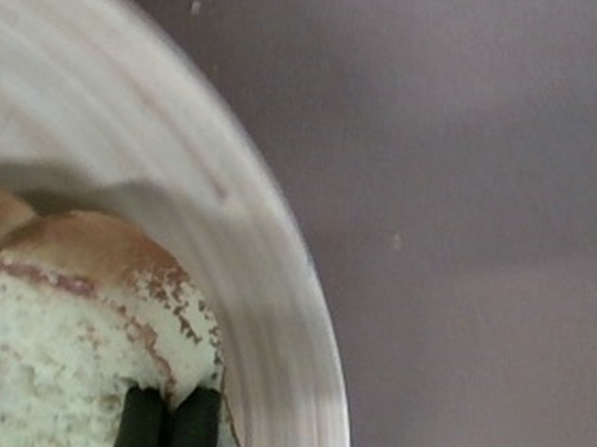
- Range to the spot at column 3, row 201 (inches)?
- about 6.4 inches
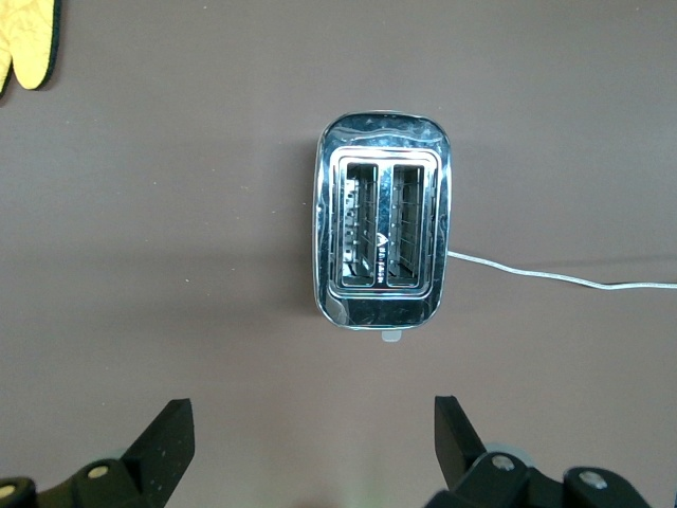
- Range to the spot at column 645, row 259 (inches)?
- about 26.7 inches
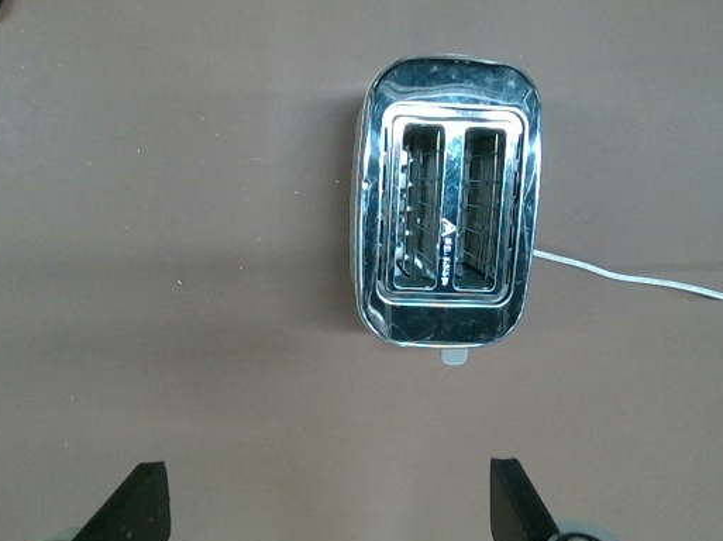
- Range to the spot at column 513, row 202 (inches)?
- about 18.3 inches
